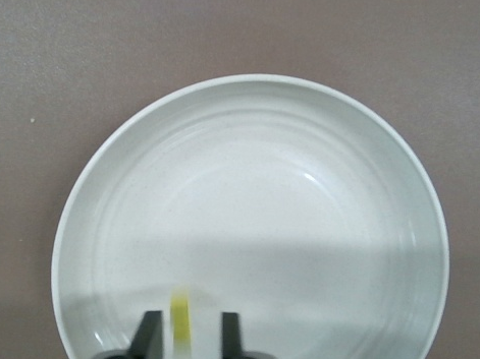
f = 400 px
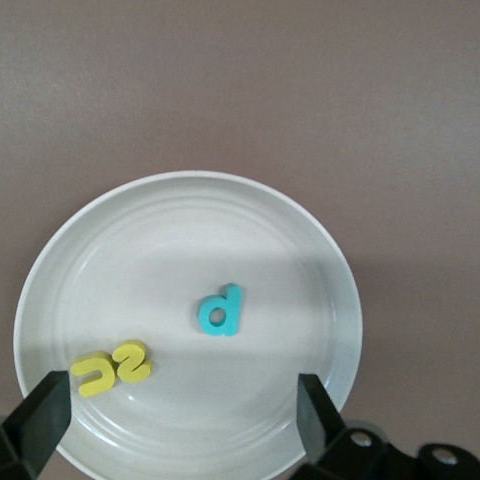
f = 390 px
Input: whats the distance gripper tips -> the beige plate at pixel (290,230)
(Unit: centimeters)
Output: roughly 10.7 cm
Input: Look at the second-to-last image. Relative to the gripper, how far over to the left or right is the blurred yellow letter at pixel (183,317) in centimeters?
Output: 0.8 cm left
